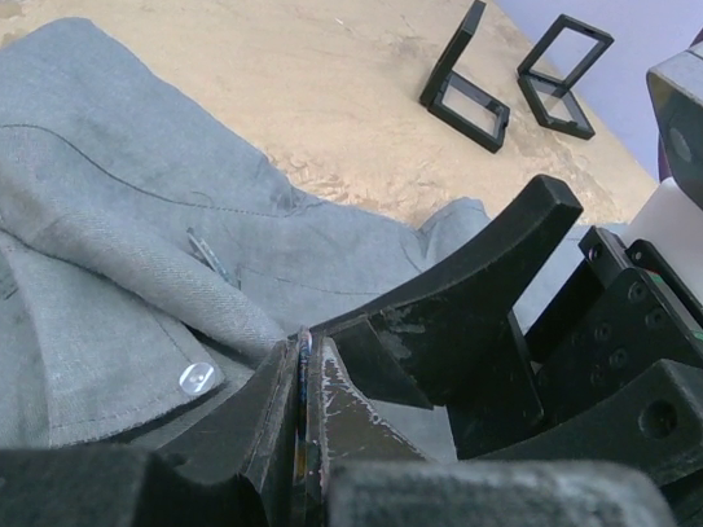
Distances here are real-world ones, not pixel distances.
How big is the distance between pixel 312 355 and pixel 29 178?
0.14 metres

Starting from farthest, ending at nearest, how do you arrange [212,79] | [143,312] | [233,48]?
[233,48] → [212,79] → [143,312]

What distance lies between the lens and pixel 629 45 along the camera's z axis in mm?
598

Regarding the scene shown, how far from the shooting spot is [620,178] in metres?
0.55

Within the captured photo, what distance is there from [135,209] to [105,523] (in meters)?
0.23

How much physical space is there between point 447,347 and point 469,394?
0.02m

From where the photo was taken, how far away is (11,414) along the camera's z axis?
200 mm

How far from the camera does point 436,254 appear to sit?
349 mm

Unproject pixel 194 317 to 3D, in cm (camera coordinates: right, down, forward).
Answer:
(-6.0, 2.1, 21.0)

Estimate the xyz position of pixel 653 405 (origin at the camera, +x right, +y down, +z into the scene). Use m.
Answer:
(0.062, 0.029, 0.116)

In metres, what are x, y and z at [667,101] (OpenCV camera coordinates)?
(0.076, -0.039, 0.135)

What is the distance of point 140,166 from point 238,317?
9.4 centimetres

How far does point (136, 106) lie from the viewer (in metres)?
0.27

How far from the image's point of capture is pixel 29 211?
194 millimetres

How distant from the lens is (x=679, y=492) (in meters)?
0.12

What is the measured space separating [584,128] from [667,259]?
45.0 cm

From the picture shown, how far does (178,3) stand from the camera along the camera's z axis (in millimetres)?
395

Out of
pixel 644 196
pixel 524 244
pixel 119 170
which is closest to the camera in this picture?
pixel 524 244

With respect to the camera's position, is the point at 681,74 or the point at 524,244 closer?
the point at 681,74

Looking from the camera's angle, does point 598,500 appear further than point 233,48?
No

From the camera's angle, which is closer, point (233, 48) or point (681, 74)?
point (681, 74)

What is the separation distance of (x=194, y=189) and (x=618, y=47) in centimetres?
53.6

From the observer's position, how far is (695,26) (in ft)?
1.80
